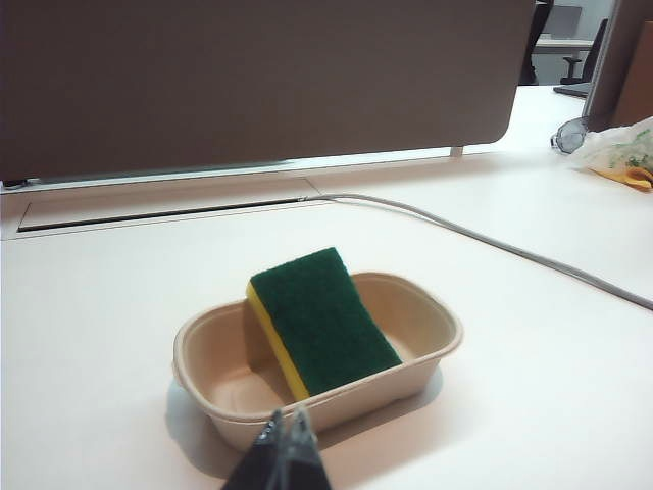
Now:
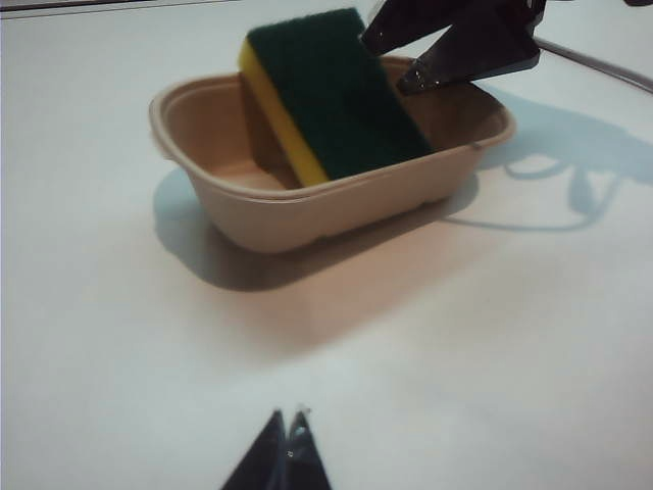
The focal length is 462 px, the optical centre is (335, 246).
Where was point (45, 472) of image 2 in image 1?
out of view
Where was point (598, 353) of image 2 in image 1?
out of view
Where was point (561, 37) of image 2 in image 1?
[512, 239]
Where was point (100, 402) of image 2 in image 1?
out of view
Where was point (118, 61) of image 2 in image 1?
[148, 273]
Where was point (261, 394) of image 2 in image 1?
out of view
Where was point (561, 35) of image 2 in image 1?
[512, 237]
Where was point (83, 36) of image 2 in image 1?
[119, 250]
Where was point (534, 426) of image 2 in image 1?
out of view
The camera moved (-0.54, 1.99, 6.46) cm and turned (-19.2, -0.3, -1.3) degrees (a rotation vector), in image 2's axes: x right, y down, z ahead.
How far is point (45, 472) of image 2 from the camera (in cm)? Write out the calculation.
Match in image 1: out of view, so can't triangulate
Depth ≈ 16.4 cm
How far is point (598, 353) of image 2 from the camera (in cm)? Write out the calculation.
Match in image 1: out of view, so can't triangulate
Depth ≈ 21.0 cm
